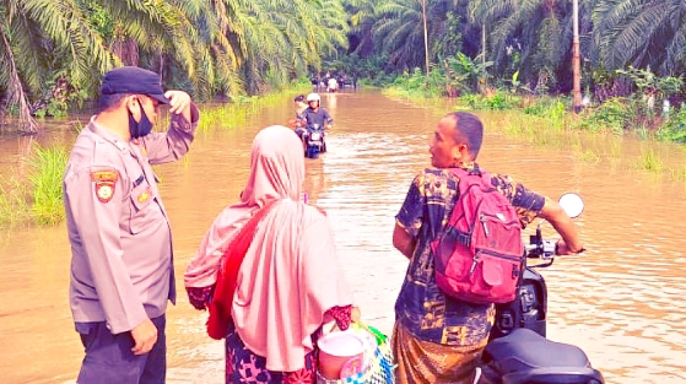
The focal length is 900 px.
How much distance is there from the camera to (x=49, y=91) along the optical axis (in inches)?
955

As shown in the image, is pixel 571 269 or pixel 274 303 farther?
pixel 571 269

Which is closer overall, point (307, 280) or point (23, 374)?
point (307, 280)

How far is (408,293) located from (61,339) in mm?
3219

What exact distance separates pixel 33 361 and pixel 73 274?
2399mm

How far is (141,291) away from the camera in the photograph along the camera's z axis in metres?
3.24

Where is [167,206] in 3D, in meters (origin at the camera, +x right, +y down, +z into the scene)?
(-2.05, 0.17, 10.60)

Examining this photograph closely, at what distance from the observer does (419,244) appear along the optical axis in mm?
3215

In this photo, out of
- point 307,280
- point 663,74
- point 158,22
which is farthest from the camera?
point 663,74

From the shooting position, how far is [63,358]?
17.6ft

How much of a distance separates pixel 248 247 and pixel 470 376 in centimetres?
94

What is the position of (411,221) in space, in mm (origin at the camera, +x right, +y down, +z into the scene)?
(244, 104, 3169)

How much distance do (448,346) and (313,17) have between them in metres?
56.6

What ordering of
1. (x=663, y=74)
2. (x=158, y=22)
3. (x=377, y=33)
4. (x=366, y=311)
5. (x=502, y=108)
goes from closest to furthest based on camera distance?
(x=366, y=311) < (x=158, y=22) < (x=663, y=74) < (x=502, y=108) < (x=377, y=33)

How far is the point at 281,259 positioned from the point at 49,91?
22.9m

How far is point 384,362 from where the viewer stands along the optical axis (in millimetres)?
2860

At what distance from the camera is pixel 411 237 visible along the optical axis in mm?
3209

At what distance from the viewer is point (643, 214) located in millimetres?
9740

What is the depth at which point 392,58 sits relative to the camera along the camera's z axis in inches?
2348

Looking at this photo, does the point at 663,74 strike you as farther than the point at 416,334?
Yes

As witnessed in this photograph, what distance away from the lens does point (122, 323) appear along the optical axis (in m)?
3.06

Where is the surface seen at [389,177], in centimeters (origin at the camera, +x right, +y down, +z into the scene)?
(71, -22, 1358)

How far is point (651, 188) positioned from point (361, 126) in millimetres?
14666
